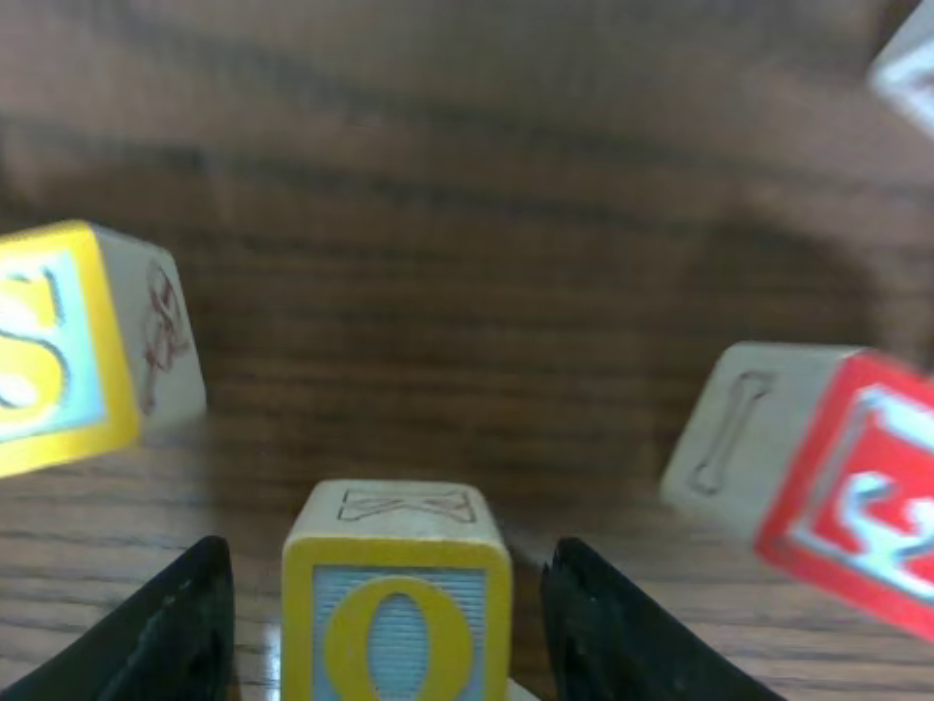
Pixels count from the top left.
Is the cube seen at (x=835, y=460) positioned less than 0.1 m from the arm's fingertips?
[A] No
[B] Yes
[B] Yes
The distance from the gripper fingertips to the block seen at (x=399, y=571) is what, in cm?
1.4 cm.
